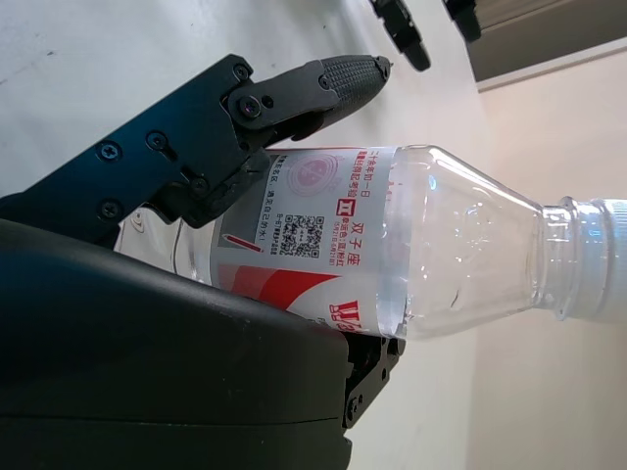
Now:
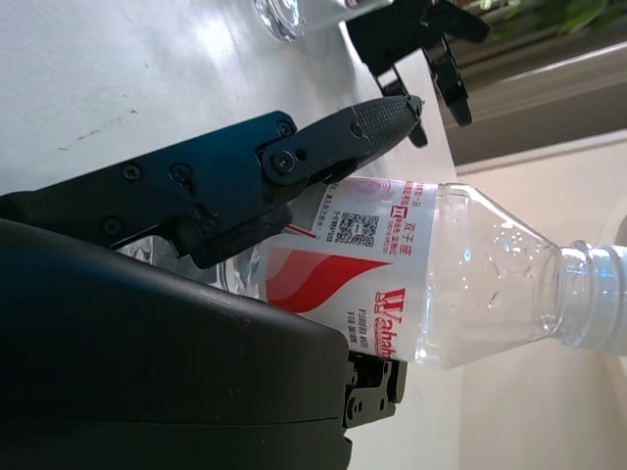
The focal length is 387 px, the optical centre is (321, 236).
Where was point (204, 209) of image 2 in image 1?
moved
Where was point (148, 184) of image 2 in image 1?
on the gripper
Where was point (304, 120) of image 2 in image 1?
[278, 45]
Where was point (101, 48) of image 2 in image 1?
out of view
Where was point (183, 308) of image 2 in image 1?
on the gripper
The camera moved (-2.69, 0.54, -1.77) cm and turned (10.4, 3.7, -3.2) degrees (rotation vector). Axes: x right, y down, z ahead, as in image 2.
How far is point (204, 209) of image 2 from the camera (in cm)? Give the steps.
In image 1: it moved, so can't triangulate
Depth by eye ≈ 8.0 cm
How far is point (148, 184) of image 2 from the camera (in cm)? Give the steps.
In image 1: it moves with the camera, so can't triangulate
Depth by eye ≈ 7.4 cm
